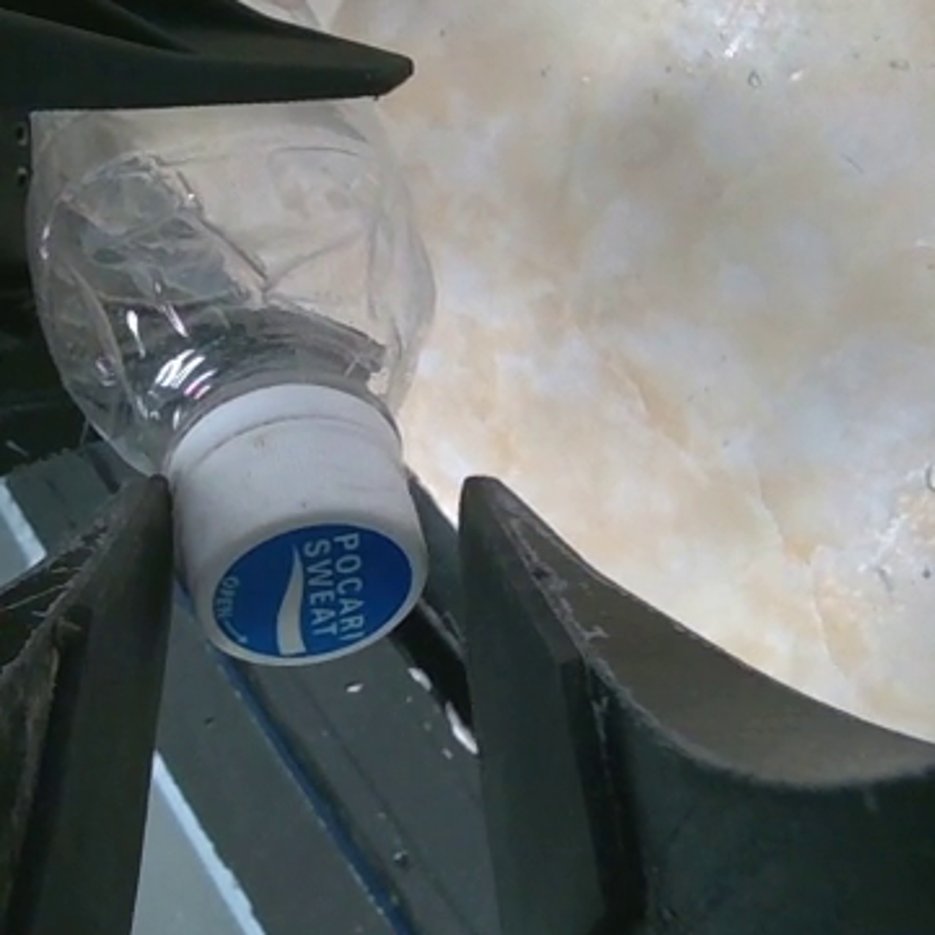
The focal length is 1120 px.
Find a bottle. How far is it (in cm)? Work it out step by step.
Location: (221, 226)
Opposite edges: (70, 393), (409, 378)
Size in the image = sqrt((409 - 70)**2 + (393 - 378)**2) = 339 px
Real size ~ 5.2 cm
Distance = focal length * real size / size in the image = 1120 * 5.2 / 339 = 17.2 cm
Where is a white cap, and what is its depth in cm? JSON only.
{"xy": [296, 529], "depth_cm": 12.8}
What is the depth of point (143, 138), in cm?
17.3
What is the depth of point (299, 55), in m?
0.179
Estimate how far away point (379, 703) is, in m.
0.316
